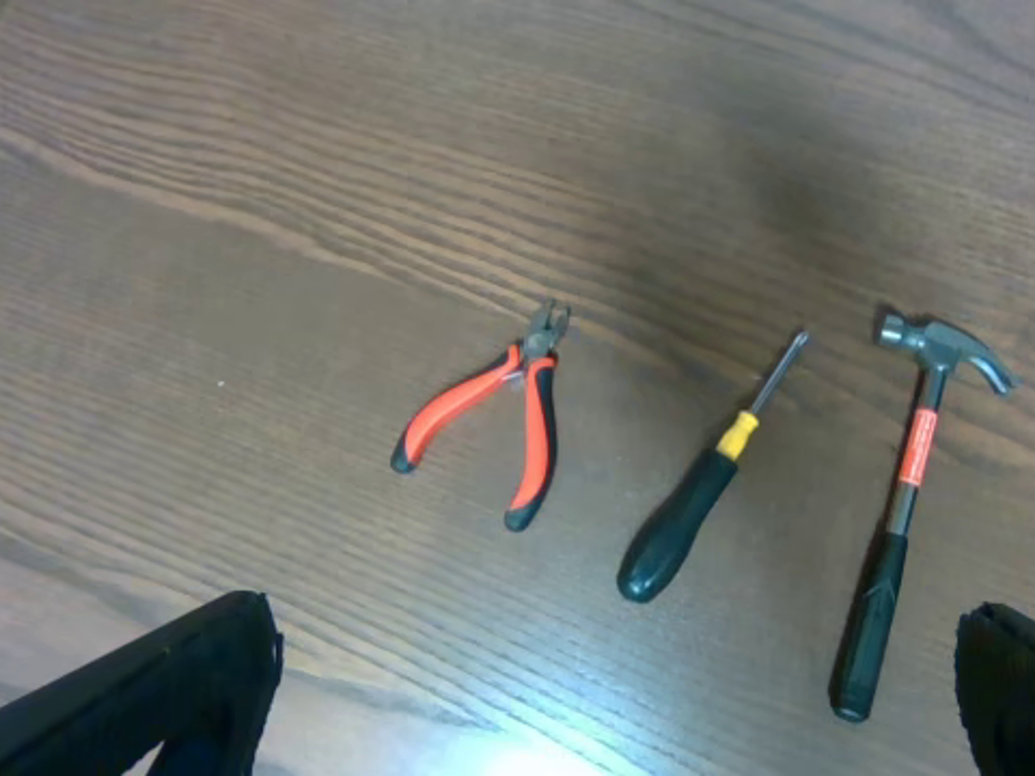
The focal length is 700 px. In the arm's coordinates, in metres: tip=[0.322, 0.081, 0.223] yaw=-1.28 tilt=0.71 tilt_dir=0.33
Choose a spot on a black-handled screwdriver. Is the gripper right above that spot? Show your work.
Black-handled screwdriver: pixel (660, 548)
Where the gripper would land: (631, 592)
Gap right in the picture ≈ 0.013 m
Gap up in the picture ≈ 0.019 m
Picture right, in the arm's axes = (cos(yaw), sin(yaw)) = (cos(-1.28), sin(-1.28)) = (0.287, -0.958)
Picture up, in the arm's axes = (-sin(yaw), cos(yaw)) = (0.958, 0.287)
Move = gap right * picture right + gap up * picture up = 0.013 * (0.287, -0.958) + 0.019 * (0.958, 0.287) = (0.022, -0.007) m
Goal = tip + move = (0.322, 0.081) + (0.022, -0.007) = (0.344, 0.074) m
Distance to move = sqrt(0.022^2 + (-0.007)^2) = 0.023 m
Lined up (within 0.02 m)? 0.023 >= 0.02, so no
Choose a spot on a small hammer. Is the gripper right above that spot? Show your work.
Small hammer: pixel (928, 337)
Where the gripper would land: (631, 592)
Gap right in the picture ≈ 0.141 m
Gap up in the picture ≈ 0.118 m
Picture right, in the arm's axes = (cos(yaw), sin(yaw)) = (cos(-1.28), sin(-1.28)) = (0.287, -0.958)
Picture up, in the arm's axes = (-sin(yaw), cos(yaw)) = (0.958, 0.287)
Move = gap right * picture right + gap up * picture up = 0.141 * (0.287, -0.958) + 0.118 * (0.958, 0.287) = (0.154, -0.101) m
Goal = tip + move = (0.322, 0.081) + (0.154, -0.101) = (0.476, -0.020) m
Distance to move = sqrt(0.154^2 + (-0.101)^2) = 0.184 m
Lined up (within 0.02 m)? 0.184 >= 0.02, so no
